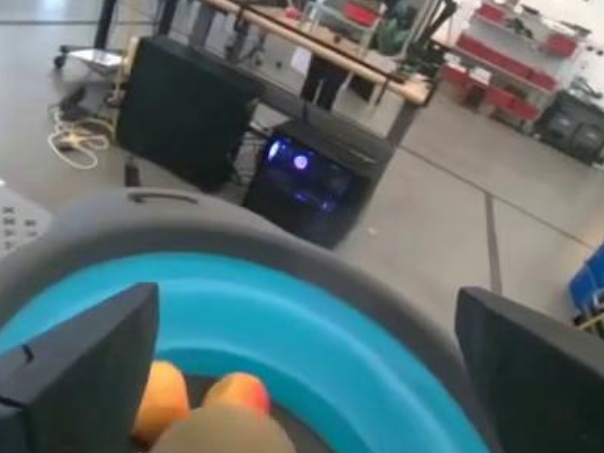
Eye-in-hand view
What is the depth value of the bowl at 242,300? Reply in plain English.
The range from the camera to the bowl at 242,300 is 0.23 meters.
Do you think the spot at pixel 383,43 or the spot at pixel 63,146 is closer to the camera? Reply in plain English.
Measured from the camera, the closer of the spot at pixel 383,43 and the spot at pixel 63,146 is the spot at pixel 63,146.
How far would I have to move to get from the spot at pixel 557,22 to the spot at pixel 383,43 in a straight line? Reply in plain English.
A string stretched from the spot at pixel 557,22 to the spot at pixel 383,43 would measure 3.07 meters.
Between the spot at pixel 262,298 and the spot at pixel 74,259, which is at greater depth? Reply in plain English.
Seen from the camera, of the spot at pixel 262,298 and the spot at pixel 74,259 the further one is the spot at pixel 262,298.
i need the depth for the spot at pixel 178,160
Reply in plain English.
The spot at pixel 178,160 sits 2.36 meters from the camera.
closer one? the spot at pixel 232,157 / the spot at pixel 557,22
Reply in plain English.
Of the spot at pixel 232,157 and the spot at pixel 557,22, the lower depth value goes to the spot at pixel 232,157.
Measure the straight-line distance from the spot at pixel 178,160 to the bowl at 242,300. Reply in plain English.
The real-world distance between the spot at pixel 178,160 and the bowl at 242,300 is approximately 2.23 meters.
